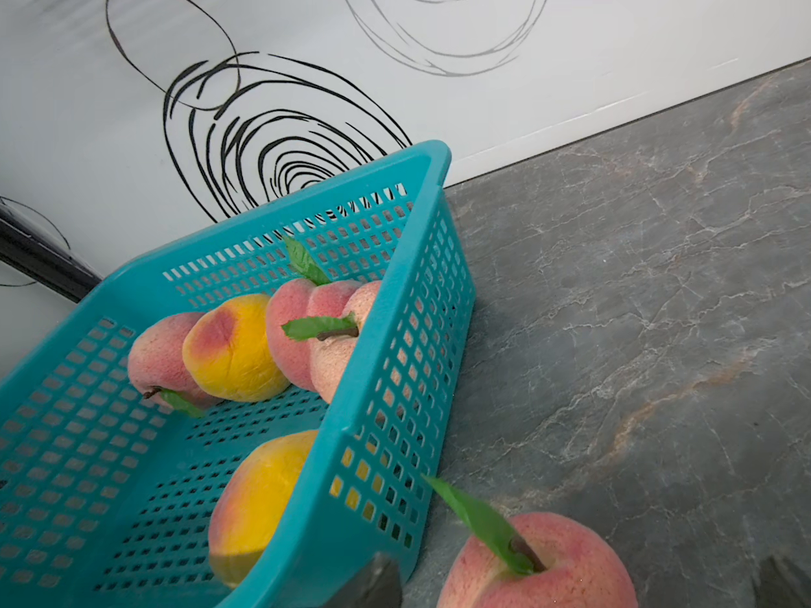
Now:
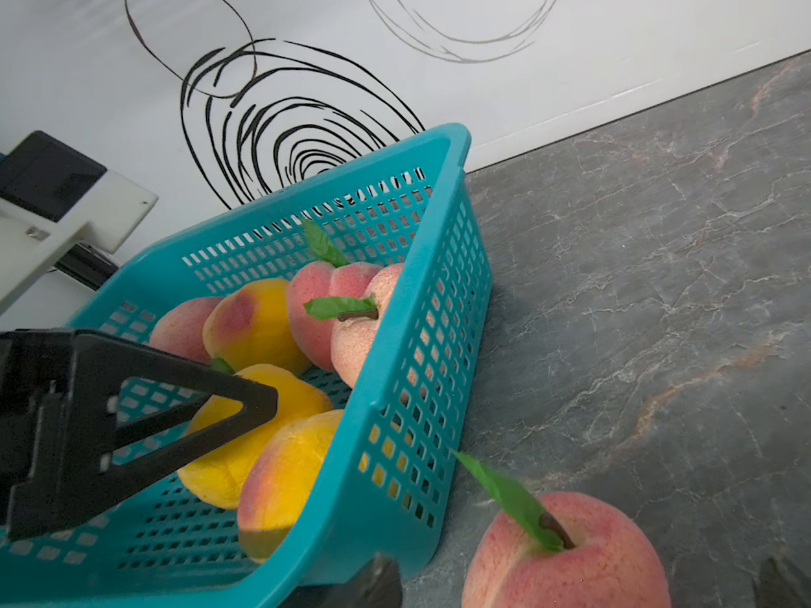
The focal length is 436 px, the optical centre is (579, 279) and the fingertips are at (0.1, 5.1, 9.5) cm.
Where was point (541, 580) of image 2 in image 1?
[509, 605]
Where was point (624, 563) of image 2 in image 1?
[592, 586]
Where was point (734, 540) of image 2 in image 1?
[706, 558]
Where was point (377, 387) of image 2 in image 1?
[350, 411]
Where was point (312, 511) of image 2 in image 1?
[282, 536]
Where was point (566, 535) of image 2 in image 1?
[536, 558]
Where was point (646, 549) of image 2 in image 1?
[615, 571]
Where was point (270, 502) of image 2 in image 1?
[238, 526]
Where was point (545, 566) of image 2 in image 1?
[513, 591]
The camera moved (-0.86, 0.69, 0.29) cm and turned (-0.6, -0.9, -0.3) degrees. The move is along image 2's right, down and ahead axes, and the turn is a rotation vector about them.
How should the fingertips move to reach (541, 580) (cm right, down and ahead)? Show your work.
Same point in image 1: (509, 605)
Lens distortion: small
Corrected for the turn = (509, 605) rotated by (0.6, 0.9, 0.3) degrees = (515, 597)
Shift in x = 515 − 541 = -26 px
Pixels from centre = 515 − 579 = -64 px
Depth = (focal length × move right − pixels from centre × move ahead) ÷ shift = (436 × (-0.86) − (-64) × 0.29) ÷ (-26) = (-374.96 − (-18.56)) ÷ (-26) = -356.4 ÷ (-26) = 13.7 cm
Right of the camera ≈ -1.2 cm
Down from the camera ≈ 8.8 cm
Offset = (right, down, depth) − fingertips = (-1.2, 8.8, 13.7) − (0.1, 5.1, 9.5) = (-1.3, 3.7, 4.2) cm
Between the fingers? no
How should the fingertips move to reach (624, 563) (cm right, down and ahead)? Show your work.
Same point in image 1: (592, 586)
Lens distortion: small
Corrected for the turn = (592, 586) rotated by (0.6, 0.9, 0.3) degrees = (597, 579)
Shift in x = 597 − 624 = -27 px
Pixels from centre = 597 − 579 = 18 px
Depth = (focal length × move right − pixels from centre × move ahead) ÷ shift = (436 × (-0.86) − 18 × 0.29) ÷ (-27) = (-374.96 − 5.22) ÷ (-27) = -380.18 ÷ (-27) = 14.1 cm
Right of the camera ≈ 1.5 cm
Down from the camera ≈ 8.6 cm
Offset = (right, down, depth) − fingertips = (1.5, 8.6, 14.1) − (0.1, 5.1, 9.5) = (1.4, 3.5, 4.6) cm
Between the fingers? no
